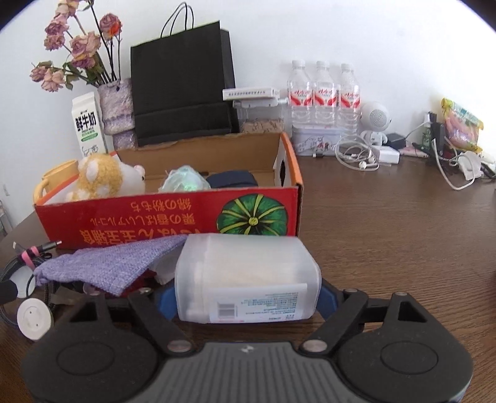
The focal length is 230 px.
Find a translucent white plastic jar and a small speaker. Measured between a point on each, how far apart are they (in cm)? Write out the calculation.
Translucent white plastic jar: pixel (248, 276), depth ~ 11.2 cm
Small speaker: pixel (375, 116), depth ~ 46.8 cm
Difference in the image plane ~ 43.3 cm
Depth difference = 46.8 - 11.2 = 35.6 cm
Total distance = sqrt(difference in the image plane**2 + depth difference**2) = sqrt(43.3**2 + 35.6**2) = 56.1 cm
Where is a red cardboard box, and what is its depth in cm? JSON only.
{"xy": [155, 217], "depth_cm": 19.6}
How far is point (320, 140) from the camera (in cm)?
46.3
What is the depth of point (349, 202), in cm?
29.5
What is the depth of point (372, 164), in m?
0.400
